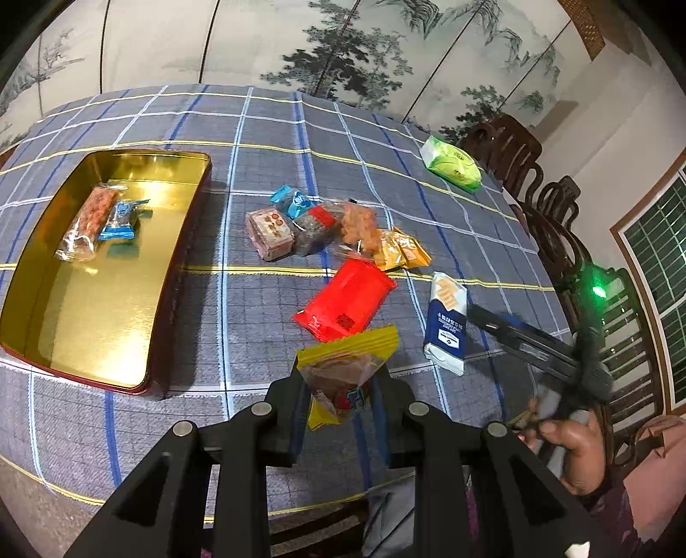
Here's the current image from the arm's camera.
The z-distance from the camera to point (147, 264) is 7.7 in.
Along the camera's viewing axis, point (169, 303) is 6.3 in out.
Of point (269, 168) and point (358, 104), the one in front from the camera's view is point (269, 168).
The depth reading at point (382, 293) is 10.5 in.
